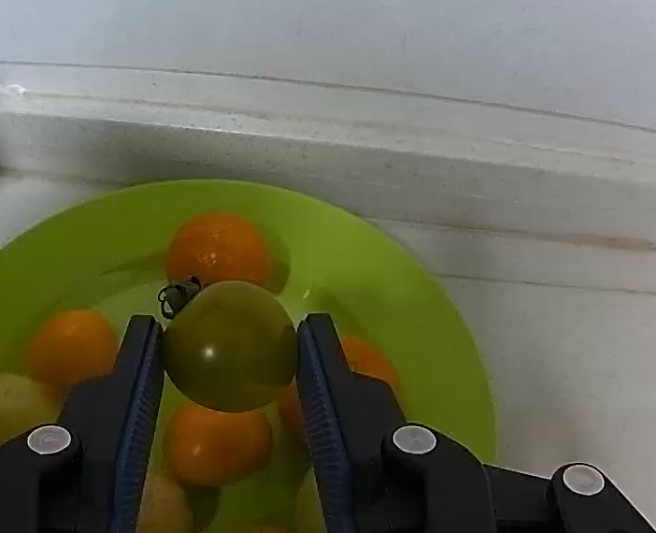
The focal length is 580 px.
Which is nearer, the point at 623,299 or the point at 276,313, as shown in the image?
the point at 276,313

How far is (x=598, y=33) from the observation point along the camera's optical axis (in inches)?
8.01

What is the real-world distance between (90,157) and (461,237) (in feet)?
0.612

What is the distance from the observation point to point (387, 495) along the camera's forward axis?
0.080m

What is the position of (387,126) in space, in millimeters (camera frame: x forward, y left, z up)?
(249, -27, 61)

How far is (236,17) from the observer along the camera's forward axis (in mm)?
214

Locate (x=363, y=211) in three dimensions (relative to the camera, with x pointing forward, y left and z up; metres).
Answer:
(0.275, -0.017, 0.026)

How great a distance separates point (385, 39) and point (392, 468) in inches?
7.13

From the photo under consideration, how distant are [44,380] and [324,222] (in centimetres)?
13.1

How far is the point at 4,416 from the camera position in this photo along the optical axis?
15.0cm

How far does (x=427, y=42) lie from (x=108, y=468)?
0.647ft

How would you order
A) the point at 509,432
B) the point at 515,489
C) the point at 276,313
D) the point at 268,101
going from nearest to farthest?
the point at 515,489
the point at 276,313
the point at 509,432
the point at 268,101

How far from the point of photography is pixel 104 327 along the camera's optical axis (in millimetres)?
198

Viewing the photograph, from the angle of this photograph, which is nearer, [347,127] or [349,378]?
[349,378]

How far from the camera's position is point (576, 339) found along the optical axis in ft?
0.802

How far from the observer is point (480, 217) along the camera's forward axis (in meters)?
0.272

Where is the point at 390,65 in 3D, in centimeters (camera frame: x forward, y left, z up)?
(22.7, -2.7, 8.1)

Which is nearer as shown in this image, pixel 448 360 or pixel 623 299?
pixel 448 360

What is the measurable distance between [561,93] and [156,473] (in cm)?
21.6

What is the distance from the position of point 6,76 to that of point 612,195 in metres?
0.306

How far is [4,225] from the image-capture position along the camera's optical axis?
256 millimetres

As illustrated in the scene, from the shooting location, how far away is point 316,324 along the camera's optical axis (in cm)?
11.8

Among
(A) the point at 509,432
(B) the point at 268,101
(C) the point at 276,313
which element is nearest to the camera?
(C) the point at 276,313
